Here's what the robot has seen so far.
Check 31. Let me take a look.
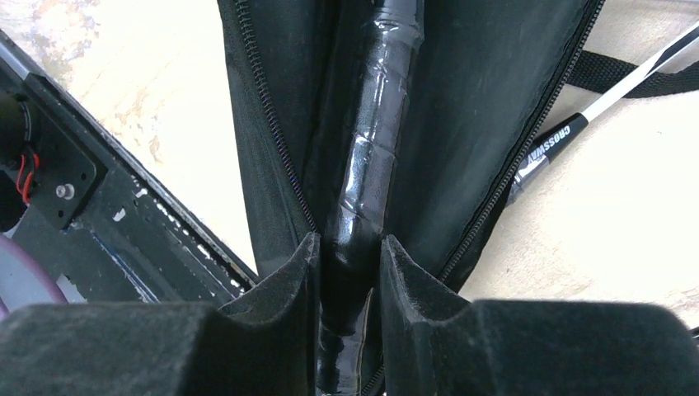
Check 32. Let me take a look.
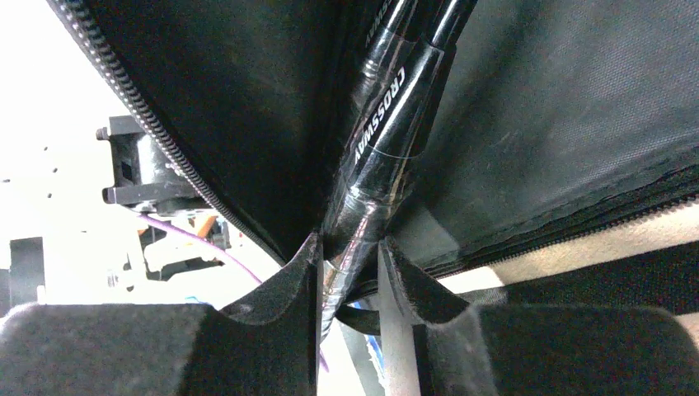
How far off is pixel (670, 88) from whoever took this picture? It's about 3.3 inches away.
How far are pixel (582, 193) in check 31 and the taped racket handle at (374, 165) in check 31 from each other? It's about 5.5 inches.
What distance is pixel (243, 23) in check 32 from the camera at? Maybe 4.1 inches.
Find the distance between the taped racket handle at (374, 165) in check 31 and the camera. About 5.2 inches from the camera.
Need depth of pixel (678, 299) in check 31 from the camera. Somewhere near 7.5 inches.
